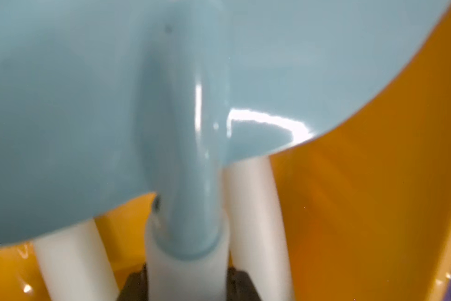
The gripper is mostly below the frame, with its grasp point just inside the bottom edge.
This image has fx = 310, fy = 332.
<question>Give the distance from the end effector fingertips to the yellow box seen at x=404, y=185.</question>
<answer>Distance from the claw tips to the yellow box seen at x=404, y=185 is estimated at 7.1 cm.</answer>
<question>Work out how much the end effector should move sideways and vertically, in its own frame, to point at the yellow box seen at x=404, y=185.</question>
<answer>To line the gripper up with the yellow box seen at x=404, y=185 in its own frame, it should move 6.2 cm right and 3.2 cm up.</answer>
